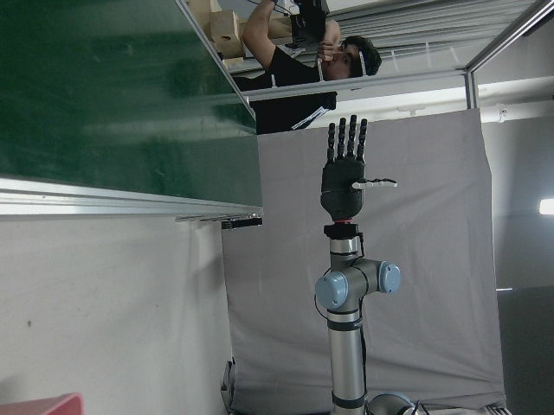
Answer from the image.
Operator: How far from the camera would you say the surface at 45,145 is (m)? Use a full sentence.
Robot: Seen from the camera, the surface at 45,145 lies at a depth of 0.23m.
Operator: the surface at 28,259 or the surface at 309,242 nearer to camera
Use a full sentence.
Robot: Out of the surface at 28,259 and the surface at 309,242, closest to the camera is the surface at 28,259.
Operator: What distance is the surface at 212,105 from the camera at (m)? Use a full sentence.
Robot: In camera coordinates, the surface at 212,105 has a depth of 0.65m.
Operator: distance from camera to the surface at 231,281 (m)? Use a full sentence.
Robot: Looking through the camera, the surface at 231,281 is about 1.41m away.
